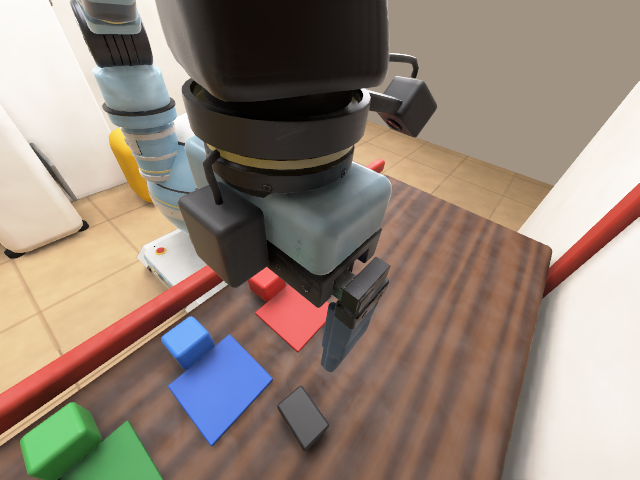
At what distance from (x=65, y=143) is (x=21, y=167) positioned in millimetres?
436

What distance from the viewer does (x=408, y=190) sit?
0.766 m

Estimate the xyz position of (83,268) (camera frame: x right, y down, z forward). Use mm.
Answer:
(-1211, 146, 1343)

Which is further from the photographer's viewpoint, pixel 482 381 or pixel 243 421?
pixel 482 381

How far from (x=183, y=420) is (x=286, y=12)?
42.3cm

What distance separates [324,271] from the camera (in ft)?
0.341

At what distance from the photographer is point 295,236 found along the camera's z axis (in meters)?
0.100

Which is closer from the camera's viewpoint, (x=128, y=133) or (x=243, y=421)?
(x=243, y=421)

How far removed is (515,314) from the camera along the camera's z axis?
1.590ft

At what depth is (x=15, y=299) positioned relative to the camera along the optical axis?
1.195 meters

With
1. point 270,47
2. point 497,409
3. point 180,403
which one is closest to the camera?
point 270,47

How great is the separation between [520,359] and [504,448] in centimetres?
14.3

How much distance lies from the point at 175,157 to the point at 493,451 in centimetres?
103.3

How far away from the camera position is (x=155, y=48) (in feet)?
7.214

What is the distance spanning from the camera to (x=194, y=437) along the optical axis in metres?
0.321

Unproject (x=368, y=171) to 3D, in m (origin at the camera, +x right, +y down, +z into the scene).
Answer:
(0.021, -0.030, 0.115)

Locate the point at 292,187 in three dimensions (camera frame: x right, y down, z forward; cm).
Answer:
(-1.0, -1.9, 9.6)

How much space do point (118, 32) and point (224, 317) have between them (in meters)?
0.681

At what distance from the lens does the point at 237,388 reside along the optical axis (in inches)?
14.06

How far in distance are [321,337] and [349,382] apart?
0.077 m

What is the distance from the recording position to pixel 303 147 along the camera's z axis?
83 mm

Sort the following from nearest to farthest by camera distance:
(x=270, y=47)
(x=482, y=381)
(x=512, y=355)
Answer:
(x=270, y=47), (x=482, y=381), (x=512, y=355)
